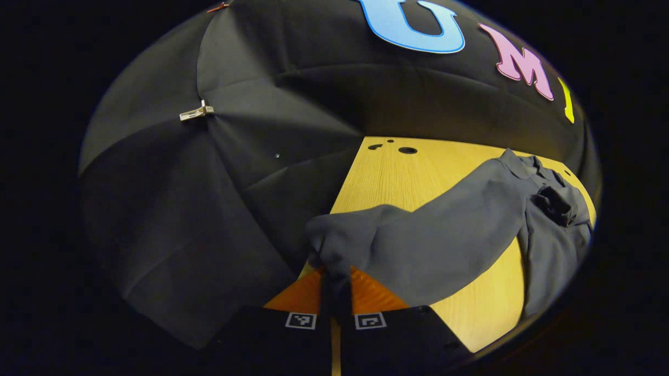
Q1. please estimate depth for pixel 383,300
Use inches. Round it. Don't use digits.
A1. Three inches

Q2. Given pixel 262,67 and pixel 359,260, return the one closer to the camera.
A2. Pixel 359,260

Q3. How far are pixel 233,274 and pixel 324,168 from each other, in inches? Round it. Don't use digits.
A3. Twenty inches

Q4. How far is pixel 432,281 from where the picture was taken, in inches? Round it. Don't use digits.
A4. Five inches

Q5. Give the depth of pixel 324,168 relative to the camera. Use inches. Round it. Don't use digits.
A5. Twenty-three inches

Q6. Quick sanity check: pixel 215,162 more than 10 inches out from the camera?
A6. Yep

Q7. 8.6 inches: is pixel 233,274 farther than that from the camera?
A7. Yep

